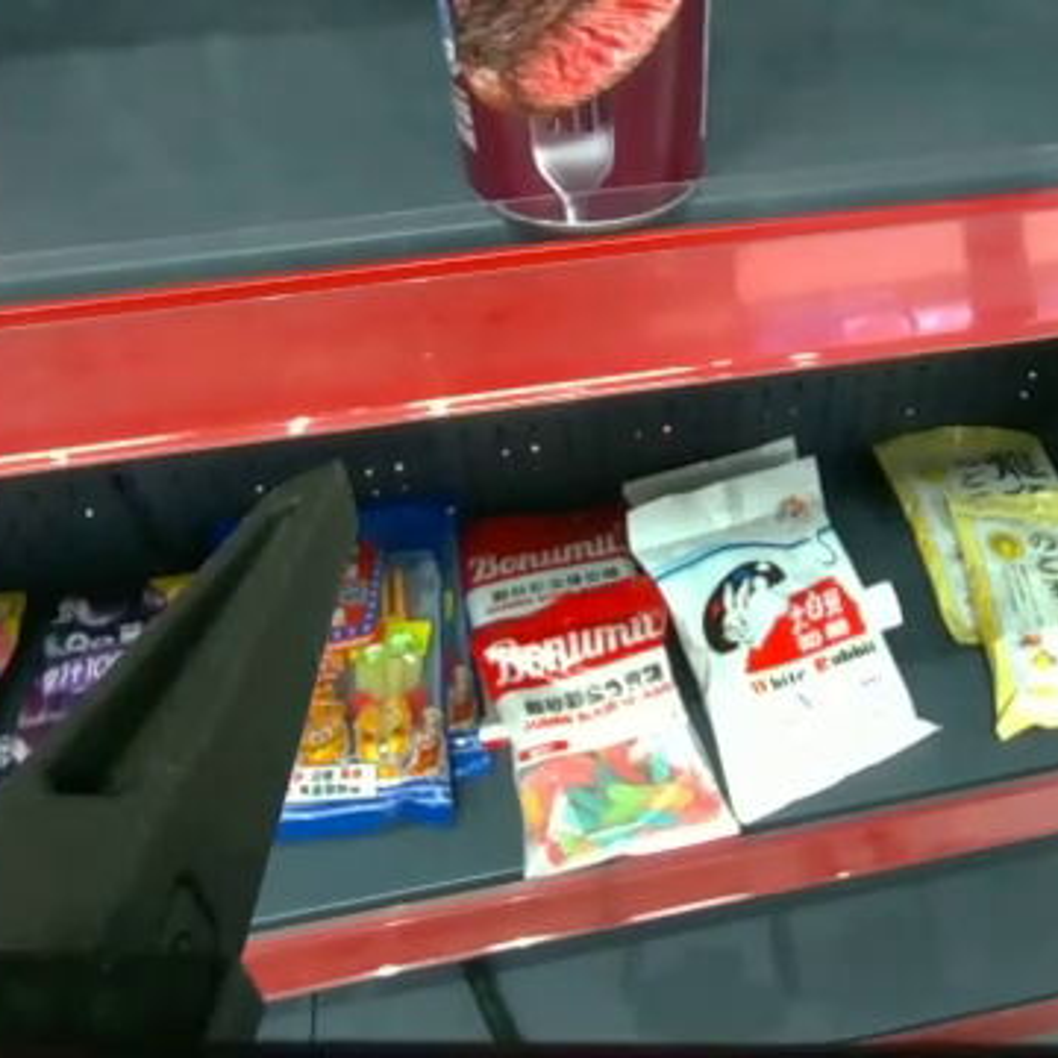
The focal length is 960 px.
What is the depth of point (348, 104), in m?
0.282
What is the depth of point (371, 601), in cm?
63.8
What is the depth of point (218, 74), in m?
0.300
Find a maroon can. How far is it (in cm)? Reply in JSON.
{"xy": [580, 72], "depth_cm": 20.7}
